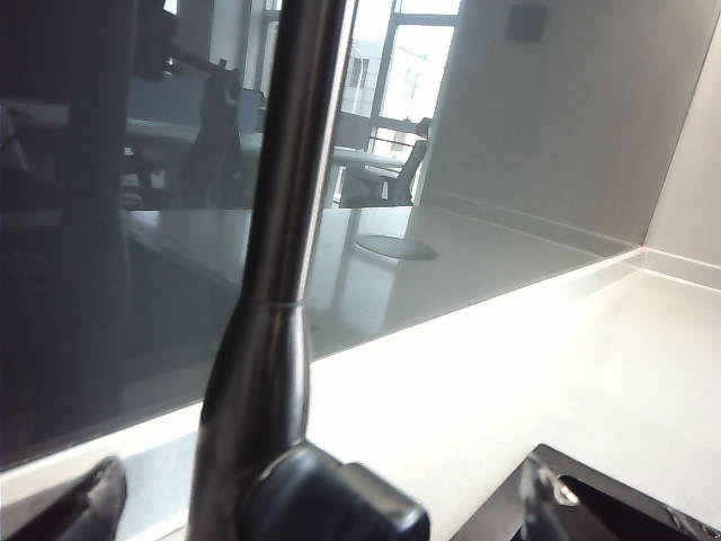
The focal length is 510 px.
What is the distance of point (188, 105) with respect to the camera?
214mm

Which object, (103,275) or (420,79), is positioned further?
(420,79)

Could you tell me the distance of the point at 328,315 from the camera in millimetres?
355

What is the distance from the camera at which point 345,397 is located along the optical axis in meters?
0.376

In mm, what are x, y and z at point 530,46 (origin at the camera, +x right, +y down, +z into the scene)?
(144, -203, 463)

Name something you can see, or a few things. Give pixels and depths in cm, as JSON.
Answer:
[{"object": "pipe", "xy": [276, 281], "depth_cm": 17.8}, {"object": "dark basin", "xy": [631, 513], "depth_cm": 33.7}]

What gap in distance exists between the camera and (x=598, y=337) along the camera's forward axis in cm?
68.7

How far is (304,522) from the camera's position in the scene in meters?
0.165

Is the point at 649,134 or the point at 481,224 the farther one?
the point at 649,134

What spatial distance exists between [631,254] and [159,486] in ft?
3.529

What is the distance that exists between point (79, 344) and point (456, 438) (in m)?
0.273

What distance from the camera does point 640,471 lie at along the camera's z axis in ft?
1.270

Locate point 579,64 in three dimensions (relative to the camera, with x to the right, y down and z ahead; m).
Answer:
(0.230, -0.228, 0.565)

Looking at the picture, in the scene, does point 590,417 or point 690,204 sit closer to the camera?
point 590,417

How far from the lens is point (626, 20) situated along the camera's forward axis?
63.4 cm

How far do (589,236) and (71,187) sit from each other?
76.5 cm

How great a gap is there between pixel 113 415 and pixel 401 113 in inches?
9.84

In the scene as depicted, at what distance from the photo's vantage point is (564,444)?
40.6 cm
